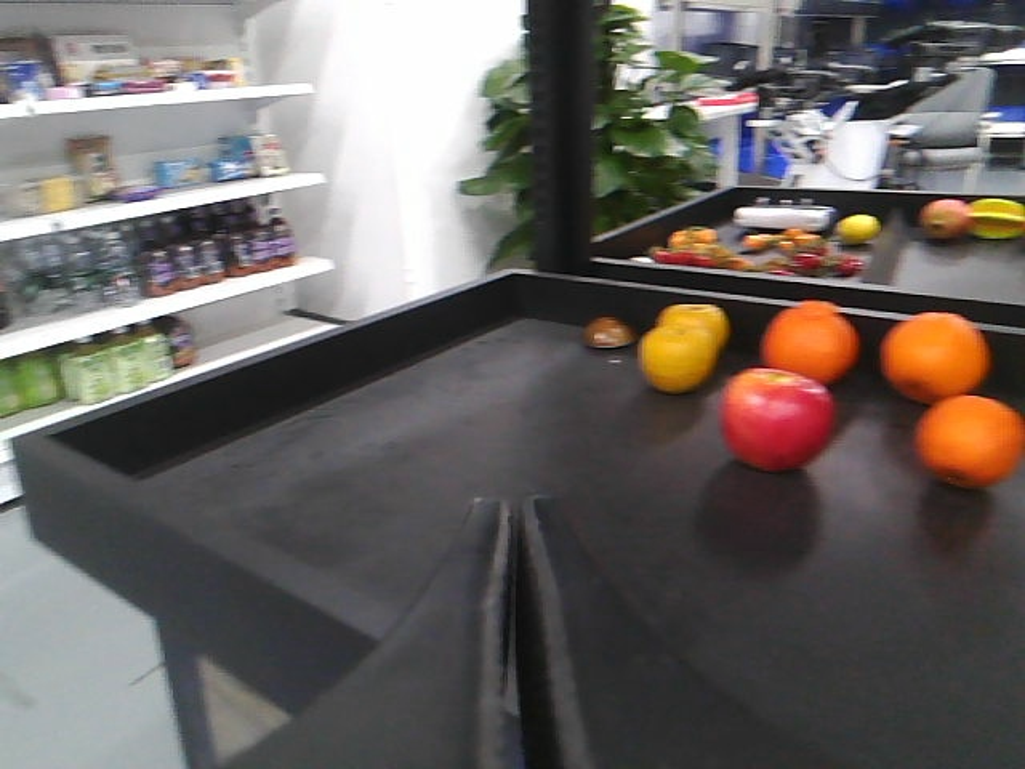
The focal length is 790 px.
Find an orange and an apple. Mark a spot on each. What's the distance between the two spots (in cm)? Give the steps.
Orange: at (969, 436), depth ≈ 66.3 cm
Apple: at (777, 412), depth ≈ 69.4 cm
Difference in the image plane ≈ 14.9 cm
Depth difference = 69.4 - 66.3 = 3.1 cm
Total distance = √(difference in the image plane² + depth difference²) = √(14.9² + 3.1²) = 15.2 cm
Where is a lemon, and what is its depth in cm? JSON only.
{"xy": [859, 228], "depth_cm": 151.0}
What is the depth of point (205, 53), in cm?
273.4
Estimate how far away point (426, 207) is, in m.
2.801
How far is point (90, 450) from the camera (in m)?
0.746
